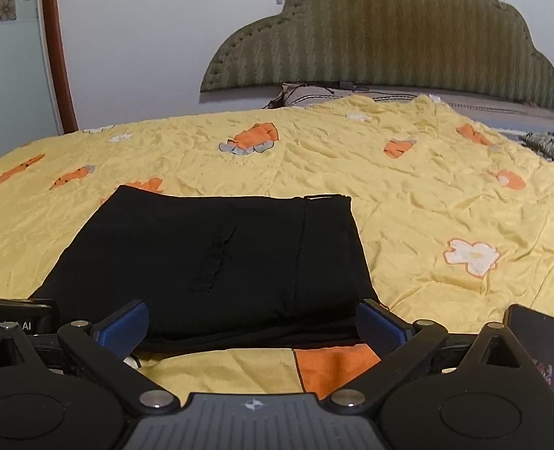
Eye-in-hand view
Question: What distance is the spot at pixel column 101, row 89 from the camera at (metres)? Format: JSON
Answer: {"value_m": 1.38}

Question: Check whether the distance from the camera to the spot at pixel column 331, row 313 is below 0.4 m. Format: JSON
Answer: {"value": true}

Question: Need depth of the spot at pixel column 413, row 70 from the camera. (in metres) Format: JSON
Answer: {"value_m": 1.34}

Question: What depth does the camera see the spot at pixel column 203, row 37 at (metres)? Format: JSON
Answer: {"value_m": 1.29}

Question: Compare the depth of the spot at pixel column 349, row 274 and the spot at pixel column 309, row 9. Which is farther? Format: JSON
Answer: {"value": "spot at pixel column 309, row 9"}

